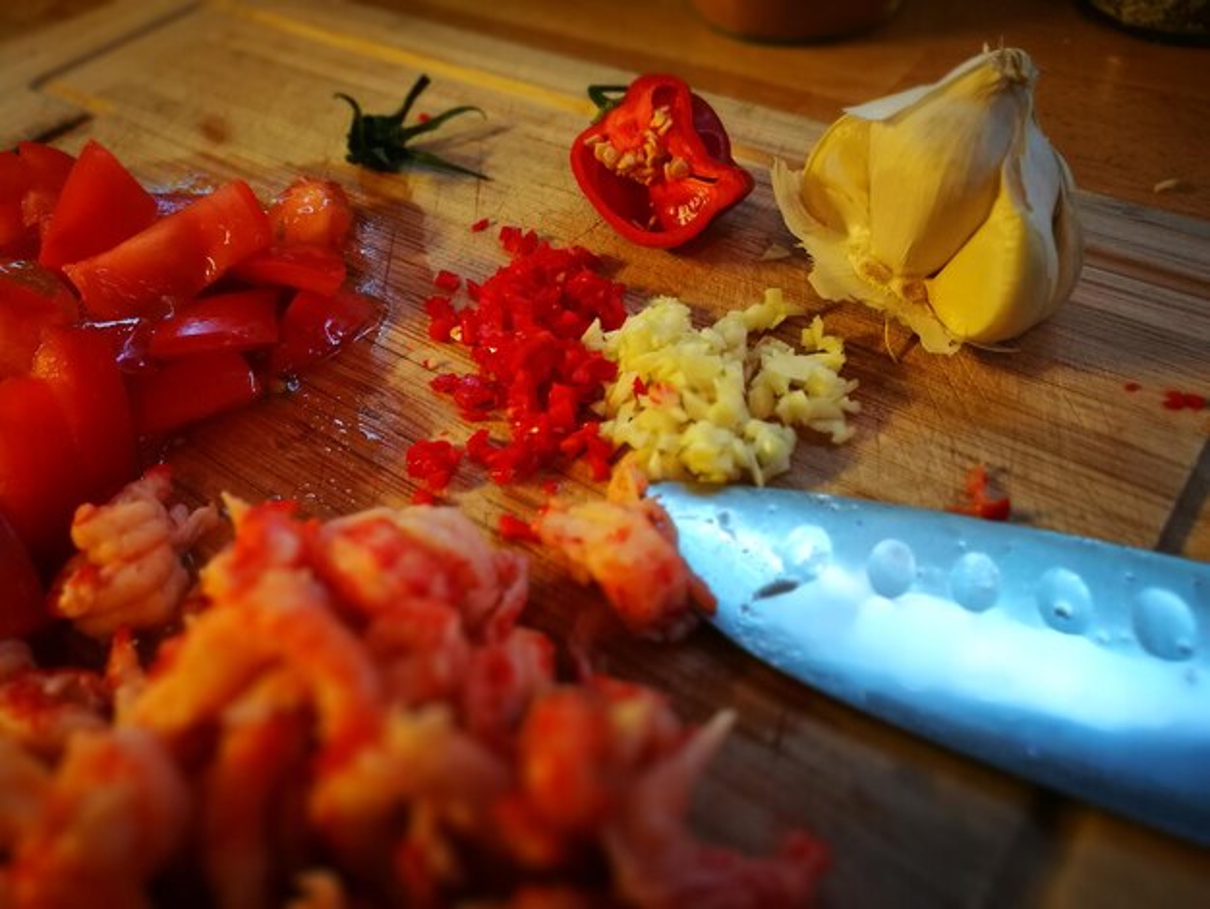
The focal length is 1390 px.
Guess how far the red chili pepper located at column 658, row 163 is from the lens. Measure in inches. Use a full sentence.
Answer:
In camera coordinates, the red chili pepper located at column 658, row 163 has a depth of 10.2in.
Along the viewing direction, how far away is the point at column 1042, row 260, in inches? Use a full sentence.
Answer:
The z-distance from the camera to the point at column 1042, row 260 is 8.3in.
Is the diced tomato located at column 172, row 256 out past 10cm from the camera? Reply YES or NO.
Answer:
YES
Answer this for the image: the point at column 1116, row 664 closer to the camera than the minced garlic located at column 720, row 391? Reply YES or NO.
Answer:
YES
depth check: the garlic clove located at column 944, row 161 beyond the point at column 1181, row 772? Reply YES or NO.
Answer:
YES
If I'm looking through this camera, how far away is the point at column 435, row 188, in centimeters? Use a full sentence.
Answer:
From the lens, the point at column 435, row 188 is about 27.8cm away.
